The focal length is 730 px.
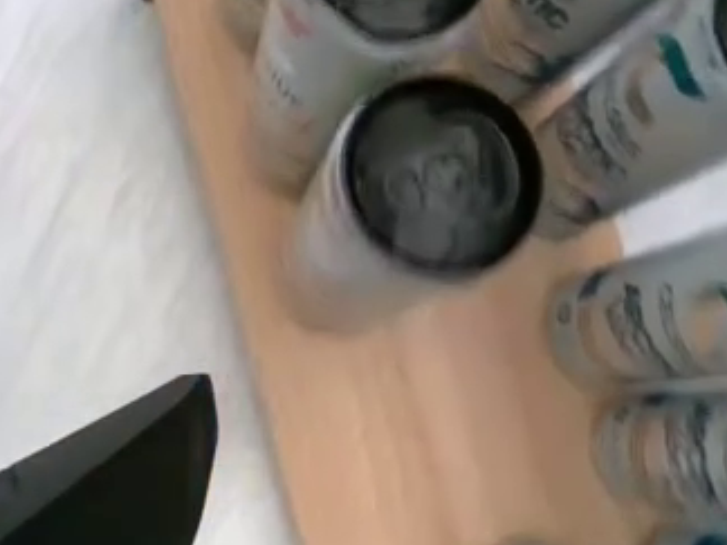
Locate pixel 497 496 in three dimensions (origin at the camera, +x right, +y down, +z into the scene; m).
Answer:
(0.062, 0.104, 0.333)

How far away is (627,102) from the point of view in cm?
25.4

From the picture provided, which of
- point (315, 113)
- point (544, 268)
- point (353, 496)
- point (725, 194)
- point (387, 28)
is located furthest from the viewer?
point (725, 194)

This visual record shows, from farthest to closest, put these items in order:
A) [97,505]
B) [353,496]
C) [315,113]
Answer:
[353,496] > [315,113] > [97,505]

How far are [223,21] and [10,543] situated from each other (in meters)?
0.309

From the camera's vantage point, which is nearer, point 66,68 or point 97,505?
point 97,505

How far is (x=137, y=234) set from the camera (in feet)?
1.186

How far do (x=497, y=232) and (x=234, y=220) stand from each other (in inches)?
6.66

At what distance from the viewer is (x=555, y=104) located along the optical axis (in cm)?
37.9

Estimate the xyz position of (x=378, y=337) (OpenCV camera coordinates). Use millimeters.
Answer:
(7, 30, 332)

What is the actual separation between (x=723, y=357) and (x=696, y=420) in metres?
0.048

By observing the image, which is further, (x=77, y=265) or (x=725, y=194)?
(x=725, y=194)

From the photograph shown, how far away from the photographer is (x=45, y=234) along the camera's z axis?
0.352 m

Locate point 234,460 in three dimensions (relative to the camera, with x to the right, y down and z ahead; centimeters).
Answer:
(-6.2, 9.1, 35.2)

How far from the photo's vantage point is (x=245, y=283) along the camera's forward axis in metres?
0.325

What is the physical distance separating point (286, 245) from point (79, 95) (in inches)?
5.50

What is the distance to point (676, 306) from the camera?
248 mm

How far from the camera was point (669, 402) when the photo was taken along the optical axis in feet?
0.977

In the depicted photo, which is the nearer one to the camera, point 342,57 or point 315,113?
point 342,57

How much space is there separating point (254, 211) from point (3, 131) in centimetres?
13.2

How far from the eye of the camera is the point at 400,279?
19.3 cm

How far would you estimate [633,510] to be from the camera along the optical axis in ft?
1.128

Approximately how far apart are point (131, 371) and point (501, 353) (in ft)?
0.577
